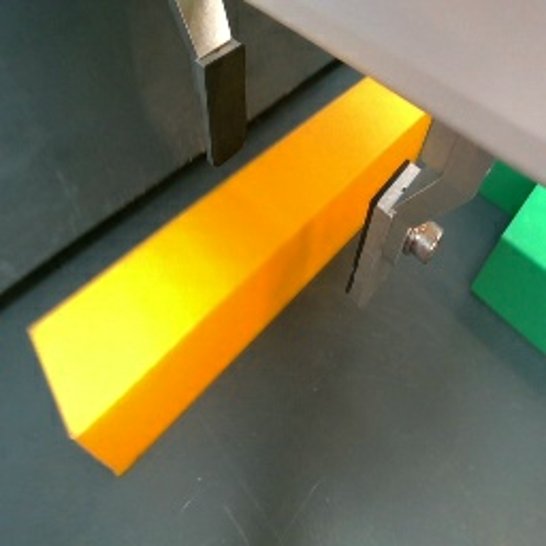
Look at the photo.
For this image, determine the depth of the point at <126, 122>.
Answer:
17.7 cm
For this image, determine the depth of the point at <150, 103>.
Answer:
18.3 cm
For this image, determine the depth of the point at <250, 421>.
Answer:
13.4 cm
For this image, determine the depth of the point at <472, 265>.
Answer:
17.2 cm
